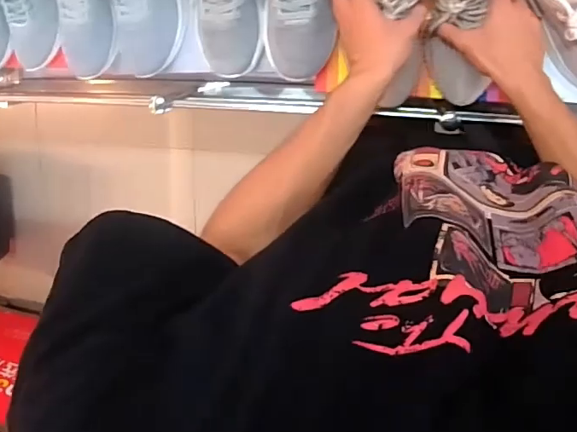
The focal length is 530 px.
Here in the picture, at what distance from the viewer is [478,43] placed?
494mm

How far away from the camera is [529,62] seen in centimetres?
46.6

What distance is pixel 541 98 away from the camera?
1.491 feet

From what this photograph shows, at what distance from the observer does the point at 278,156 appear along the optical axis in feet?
1.598

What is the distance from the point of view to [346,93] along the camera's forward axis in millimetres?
503

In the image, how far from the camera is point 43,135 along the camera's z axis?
67.11 inches

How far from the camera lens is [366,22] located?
1.679 ft
